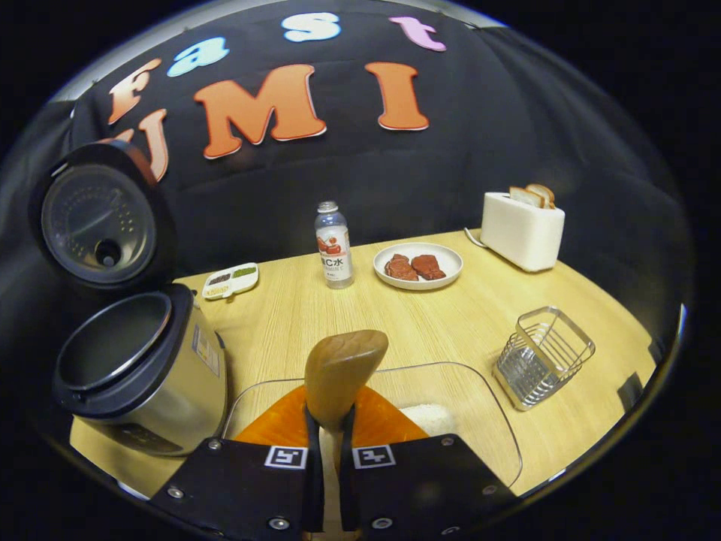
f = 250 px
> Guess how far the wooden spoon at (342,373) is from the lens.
It's about 82 mm away.
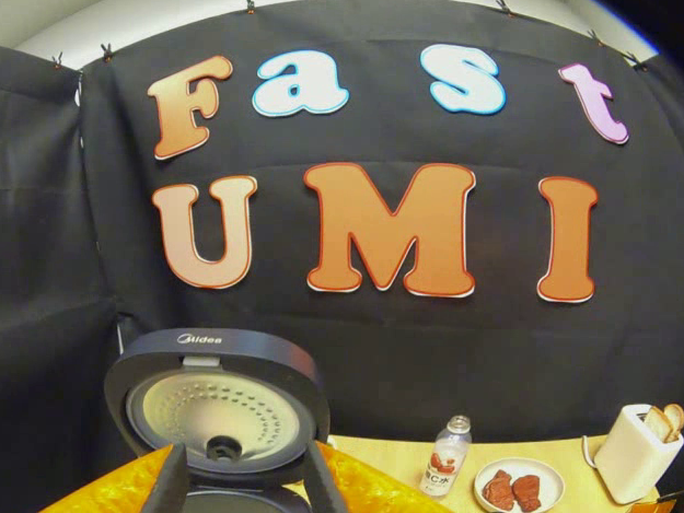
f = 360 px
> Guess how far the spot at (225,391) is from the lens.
It's about 295 mm away.
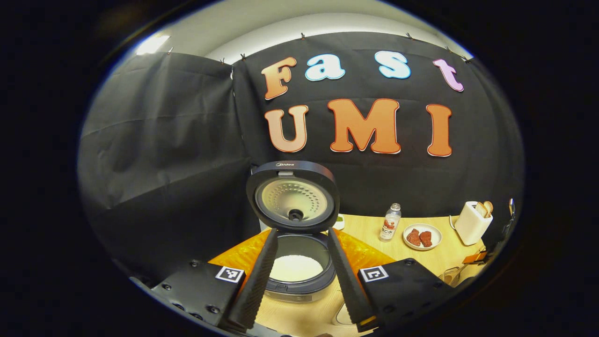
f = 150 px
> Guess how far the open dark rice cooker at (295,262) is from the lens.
It's about 397 mm away.
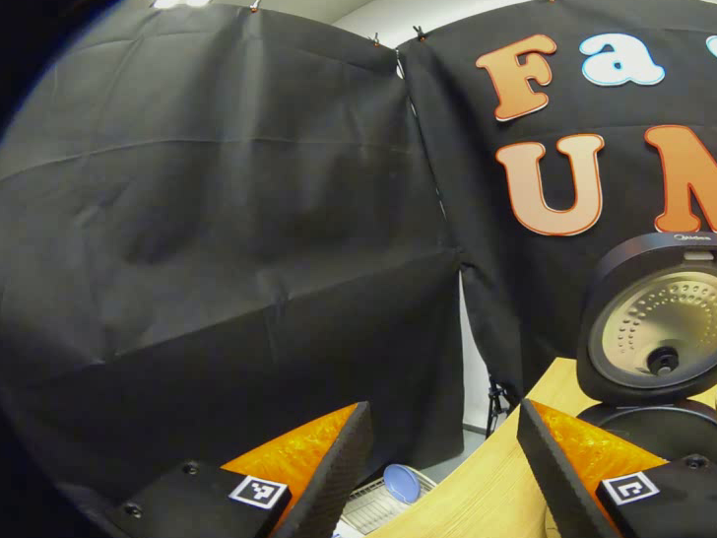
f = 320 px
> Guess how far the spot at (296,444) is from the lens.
It's about 105 mm away.
